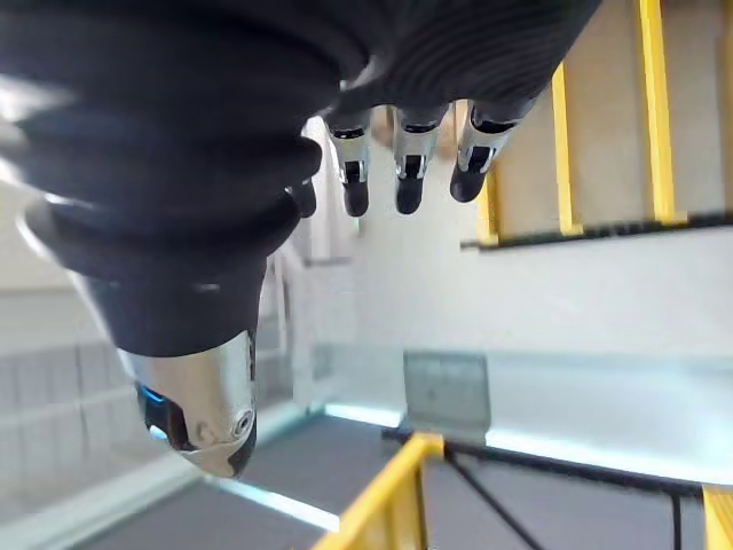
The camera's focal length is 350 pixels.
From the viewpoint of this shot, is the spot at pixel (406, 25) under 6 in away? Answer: yes
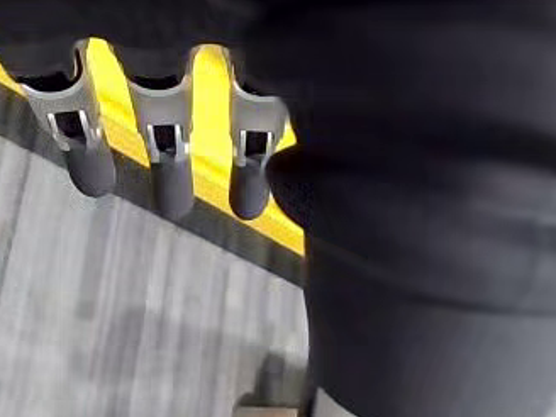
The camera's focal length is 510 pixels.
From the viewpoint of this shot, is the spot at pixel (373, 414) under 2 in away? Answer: no
